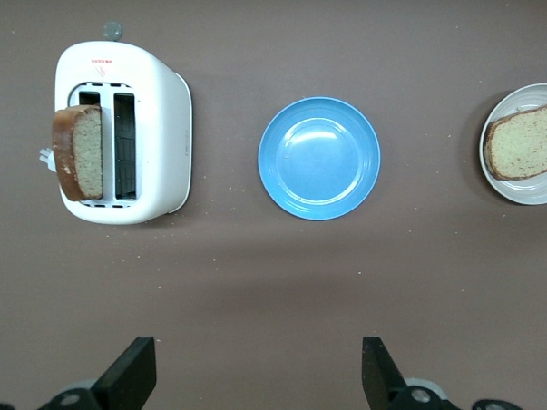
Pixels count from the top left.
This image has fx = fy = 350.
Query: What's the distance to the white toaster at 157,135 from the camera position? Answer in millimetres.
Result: 437 mm.
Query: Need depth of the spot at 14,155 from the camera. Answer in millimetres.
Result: 594 mm.
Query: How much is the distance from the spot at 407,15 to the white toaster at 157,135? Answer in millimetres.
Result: 444 mm.
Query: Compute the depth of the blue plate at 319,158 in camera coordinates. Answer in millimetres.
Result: 588 mm.
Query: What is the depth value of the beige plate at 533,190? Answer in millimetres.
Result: 589 mm.
